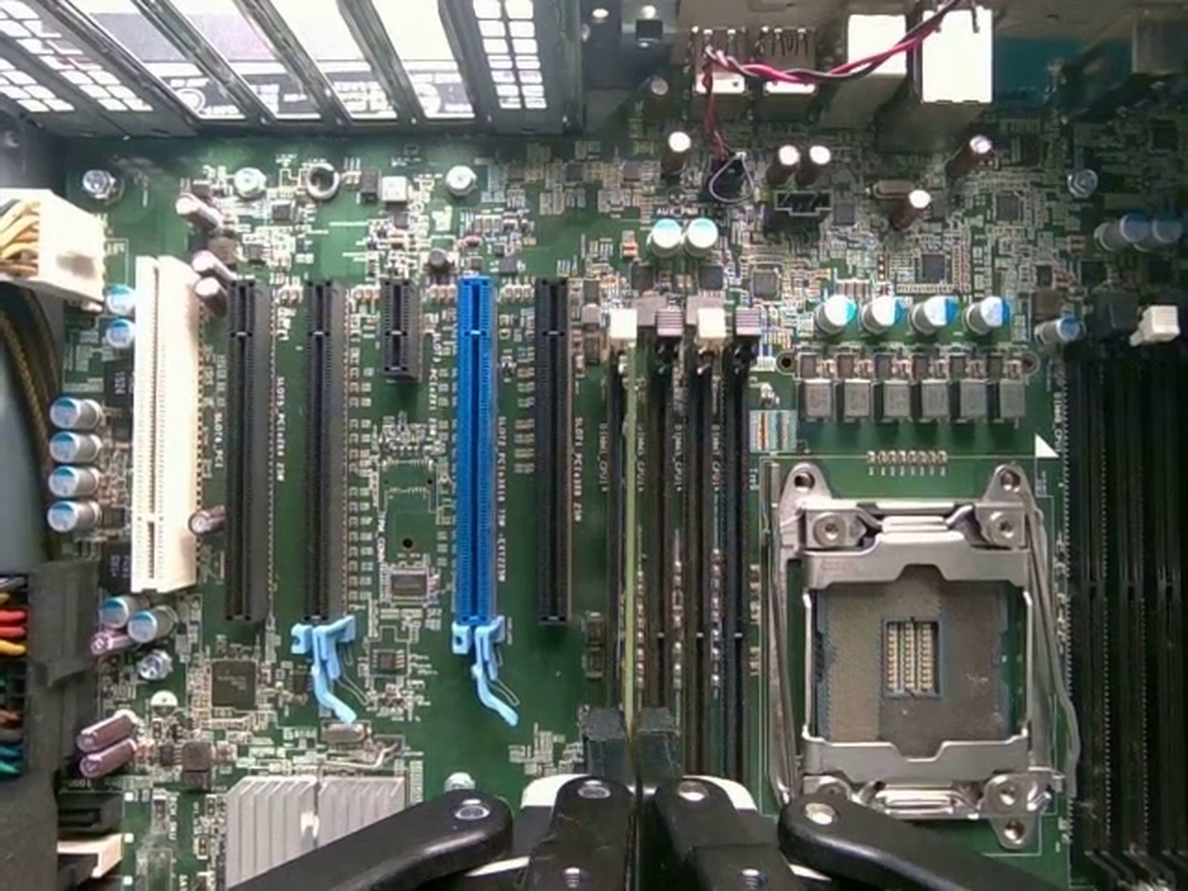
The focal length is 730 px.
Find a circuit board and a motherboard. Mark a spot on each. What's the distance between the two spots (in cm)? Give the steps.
Circuit board: at (554, 223), depth ≈ 20.3 cm
Motherboard: at (489, 444), depth ≈ 19.6 cm
Offset across the image ≈ 6.4 cm
Depth offset = 20.3 - 19.6 = 0.7 cm
Straight-line distance = √(offset across the image² + depth offset²) = √(6.4² + 0.7²) = 6.4 cm
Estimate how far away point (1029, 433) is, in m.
0.20
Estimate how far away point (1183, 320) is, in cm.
18.6
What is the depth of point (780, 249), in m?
0.20
